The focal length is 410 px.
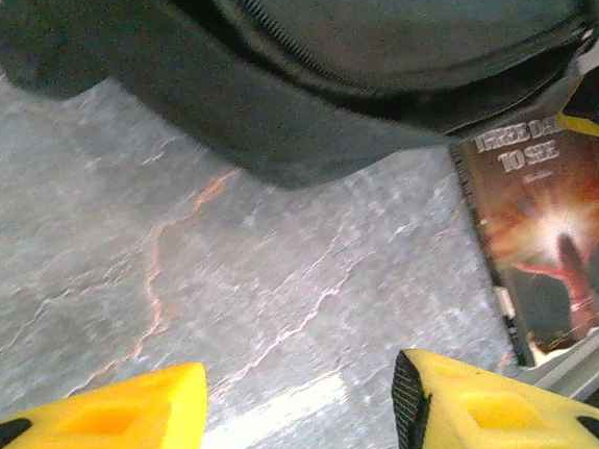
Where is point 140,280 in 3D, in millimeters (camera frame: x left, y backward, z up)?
(72, -185, -25)

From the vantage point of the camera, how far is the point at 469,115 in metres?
0.17

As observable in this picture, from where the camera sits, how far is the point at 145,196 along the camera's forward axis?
0.630ft

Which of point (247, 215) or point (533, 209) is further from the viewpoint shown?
point (533, 209)

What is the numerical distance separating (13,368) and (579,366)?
0.37m

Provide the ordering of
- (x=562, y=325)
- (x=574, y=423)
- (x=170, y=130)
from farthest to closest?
1. (x=562, y=325)
2. (x=170, y=130)
3. (x=574, y=423)

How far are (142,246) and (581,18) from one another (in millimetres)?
243

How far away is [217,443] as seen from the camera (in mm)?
188

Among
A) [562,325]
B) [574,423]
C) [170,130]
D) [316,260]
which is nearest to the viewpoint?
[574,423]

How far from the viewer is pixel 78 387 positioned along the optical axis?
0.550 ft

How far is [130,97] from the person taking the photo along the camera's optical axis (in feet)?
0.64

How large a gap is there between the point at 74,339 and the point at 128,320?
0.02 m

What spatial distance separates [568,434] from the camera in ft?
0.19

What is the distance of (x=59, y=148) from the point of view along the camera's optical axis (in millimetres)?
179

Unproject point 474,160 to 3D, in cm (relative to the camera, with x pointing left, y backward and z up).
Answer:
(-12.2, -28.6, 4.5)

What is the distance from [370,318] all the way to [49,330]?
0.525 ft

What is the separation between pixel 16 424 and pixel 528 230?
0.32m

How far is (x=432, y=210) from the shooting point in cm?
27.2

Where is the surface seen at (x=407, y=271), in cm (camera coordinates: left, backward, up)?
(-6.7, -25.4, -2.9)

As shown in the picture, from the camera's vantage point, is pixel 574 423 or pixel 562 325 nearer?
pixel 574 423

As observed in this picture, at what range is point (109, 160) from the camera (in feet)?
0.61

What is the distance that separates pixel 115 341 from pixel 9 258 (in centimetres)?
5.4
